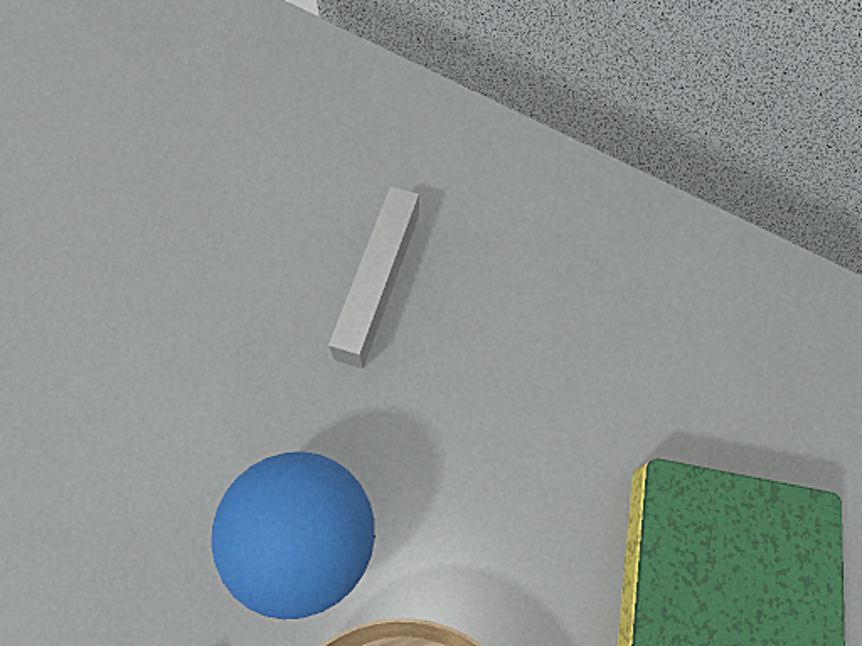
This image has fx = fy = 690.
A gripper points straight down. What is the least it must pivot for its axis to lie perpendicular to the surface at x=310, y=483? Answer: 36°
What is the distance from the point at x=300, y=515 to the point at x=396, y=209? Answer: 14.2cm
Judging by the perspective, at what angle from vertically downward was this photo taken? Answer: 21°
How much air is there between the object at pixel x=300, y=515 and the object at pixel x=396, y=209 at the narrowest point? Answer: 4.5cm
